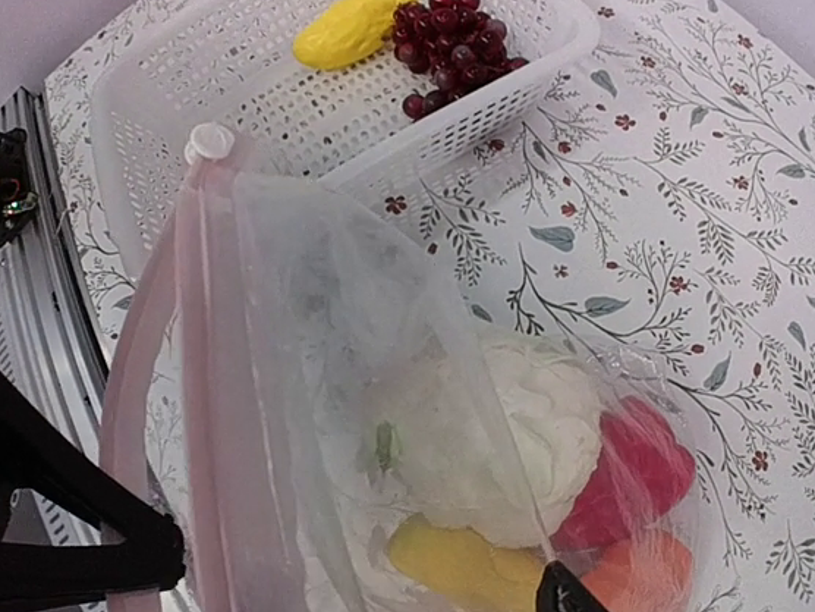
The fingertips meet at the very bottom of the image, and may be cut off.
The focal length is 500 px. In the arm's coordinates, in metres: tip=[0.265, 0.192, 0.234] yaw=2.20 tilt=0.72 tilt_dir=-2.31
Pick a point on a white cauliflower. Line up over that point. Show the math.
White cauliflower: at (516, 426)
Spot straight below the gripper: (469, 503)
Gap right in the picture ≈ 0.030 m
Gap up in the picture ≈ 0.043 m
Picture right, in the arm's axes = (cos(yaw), sin(yaw)) = (cos(2.20), sin(2.20)) = (-0.589, 0.808)
Picture up, in the arm's axes = (-sin(yaw), cos(yaw)) = (-0.808, -0.589)
Move = gap right × picture right + gap up × picture up = 0.030 × (-0.589, 0.808) + 0.043 × (-0.808, -0.589) = (-0.052, -0.001) m
New position = tip + move = (0.265, 0.192) + (-0.052, -0.001) = (0.213, 0.191) m
Distance to move = √((-0.052)² + (-0.001)²) = 0.052 m
Already lined up (within 0.02 m)? 0.052 ≥ 0.02, so no
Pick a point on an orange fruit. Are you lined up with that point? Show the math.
Orange fruit: at (648, 578)
Spot straight below the gripper: (469, 503)
Gap right in the picture ≈ 0.113 m
Gap up in the picture ≈ -0.056 m
Picture right, in the arm's axes = (cos(yaw), sin(yaw)) = (cos(2.20), sin(2.20)) = (-0.589, 0.808)
Picture up, in the arm's axes = (-sin(yaw), cos(yaw)) = (-0.808, -0.589)
Move = gap right × picture right + gap up × picture up = 0.113 × (-0.589, 0.808) + (-0.056) × (-0.808, -0.589) = (-0.021, 0.124) m
New position = tip + move = (0.265, 0.192) + (-0.021, 0.124) = (0.244, 0.316) m
Distance to move = √((-0.021)² + 0.124²) = 0.126 m
Lined up (within 0.02 m)? 0.126 ≥ 0.02, so no
